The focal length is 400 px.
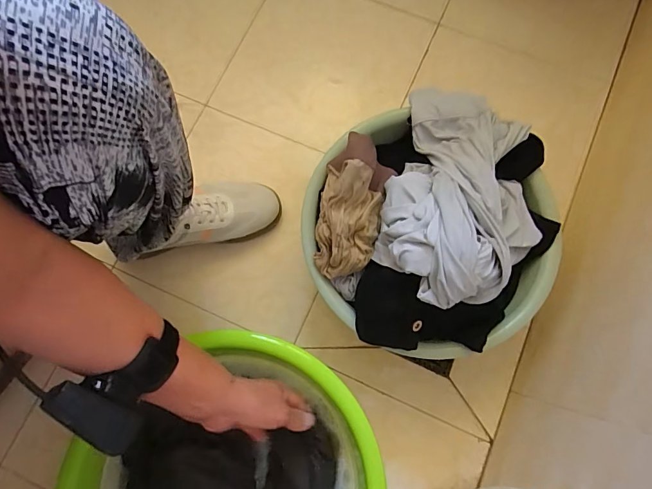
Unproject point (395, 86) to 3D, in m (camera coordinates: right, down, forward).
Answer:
(0.117, -0.266, 0.664)

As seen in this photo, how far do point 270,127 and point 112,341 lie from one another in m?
0.44

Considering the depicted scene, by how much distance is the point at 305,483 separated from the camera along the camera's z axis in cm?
47.6

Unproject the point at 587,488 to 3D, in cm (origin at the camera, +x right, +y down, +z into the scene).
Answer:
(22.7, 21.2, 34.4)

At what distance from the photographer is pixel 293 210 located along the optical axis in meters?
0.62

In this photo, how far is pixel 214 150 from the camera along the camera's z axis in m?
0.64

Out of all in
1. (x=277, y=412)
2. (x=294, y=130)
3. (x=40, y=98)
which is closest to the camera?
(x=40, y=98)

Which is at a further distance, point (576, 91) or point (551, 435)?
point (576, 91)

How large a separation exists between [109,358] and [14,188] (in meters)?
0.15

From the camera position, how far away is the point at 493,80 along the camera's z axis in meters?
0.66

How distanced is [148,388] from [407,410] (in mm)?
359

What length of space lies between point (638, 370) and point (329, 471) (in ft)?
1.12

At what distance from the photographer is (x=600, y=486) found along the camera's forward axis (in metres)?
0.33

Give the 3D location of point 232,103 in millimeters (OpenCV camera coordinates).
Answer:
(-155, -234, 657)

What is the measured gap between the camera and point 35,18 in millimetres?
182

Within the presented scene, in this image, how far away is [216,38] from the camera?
0.70 meters

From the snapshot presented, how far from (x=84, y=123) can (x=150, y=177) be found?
79mm

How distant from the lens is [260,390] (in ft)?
1.33

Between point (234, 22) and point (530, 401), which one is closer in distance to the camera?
point (530, 401)

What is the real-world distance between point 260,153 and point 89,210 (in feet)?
1.33

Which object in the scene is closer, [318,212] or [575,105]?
[318,212]

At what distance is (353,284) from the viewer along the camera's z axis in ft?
1.57

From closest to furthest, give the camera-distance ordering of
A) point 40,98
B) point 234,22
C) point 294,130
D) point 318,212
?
point 40,98
point 318,212
point 294,130
point 234,22
